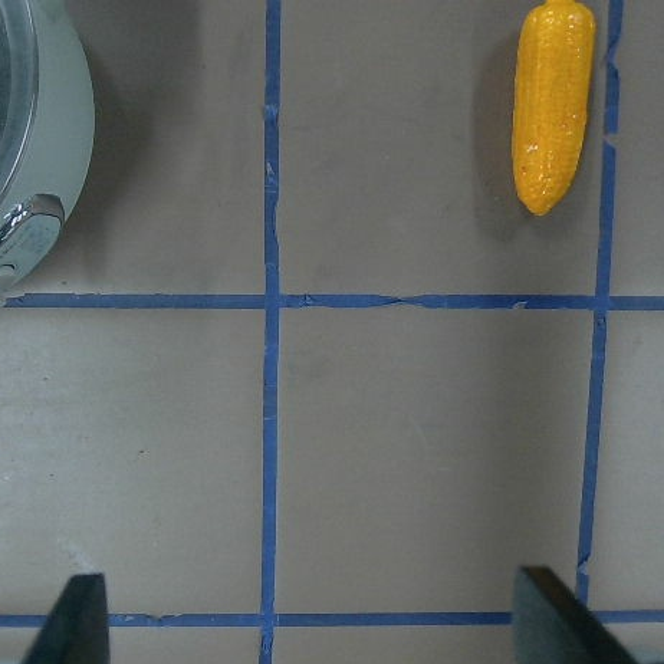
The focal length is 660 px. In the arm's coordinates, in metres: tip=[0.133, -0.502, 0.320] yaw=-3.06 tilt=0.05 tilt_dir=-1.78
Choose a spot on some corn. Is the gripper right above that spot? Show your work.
Corn: at (558, 32)
Where the gripper would land: (269, 404)
Gap right in the image ≈ 0.187 m
Gap up in the image ≈ 0.242 m
Image right, in the arm's axes = (cos(yaw), sin(yaw)) = (cos(-3.06), sin(-3.06)) = (-0.997, -0.082)
Image up, in the arm's axes = (-sin(yaw), cos(yaw)) = (0.082, -0.997)
Move = gap right · image right + gap up · image up = 0.187 · (-0.997, -0.082) + 0.242 · (0.082, -0.997) = (-0.167, -0.257) m
Target = tip + move = (0.133, -0.502) + (-0.167, -0.257) = (-0.034, -0.759) m
Distance to move = √((-0.167)² + (-0.257)²) = 0.306 m
Lined up (within 0.02 m)? 0.306 ≥ 0.02, so no
